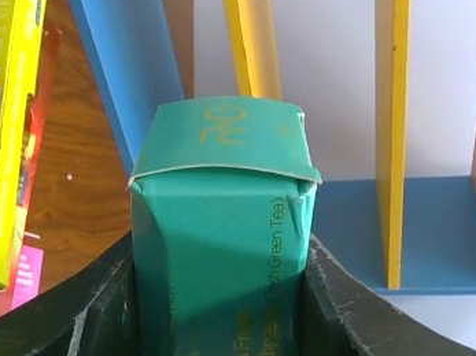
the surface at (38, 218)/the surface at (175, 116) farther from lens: The surface at (38, 218).
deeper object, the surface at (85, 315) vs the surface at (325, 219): The surface at (325, 219).
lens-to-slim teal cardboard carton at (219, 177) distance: 10.8 cm.
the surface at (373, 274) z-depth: 62.8 cm.
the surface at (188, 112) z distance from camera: 13.0 cm.
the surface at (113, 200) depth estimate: 52.0 cm.
